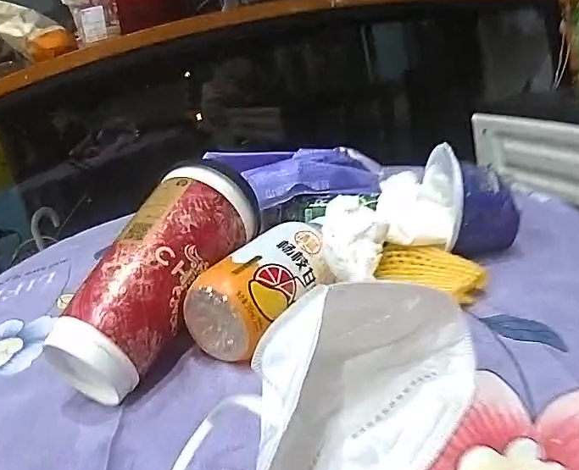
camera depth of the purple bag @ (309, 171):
43.0 centimetres.
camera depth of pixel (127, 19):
98.0 centimetres.
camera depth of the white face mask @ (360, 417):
24.0 centimetres.
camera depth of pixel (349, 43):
199.0 centimetres.
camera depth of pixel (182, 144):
217.3 centimetres.
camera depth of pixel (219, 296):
29.6 centimetres.
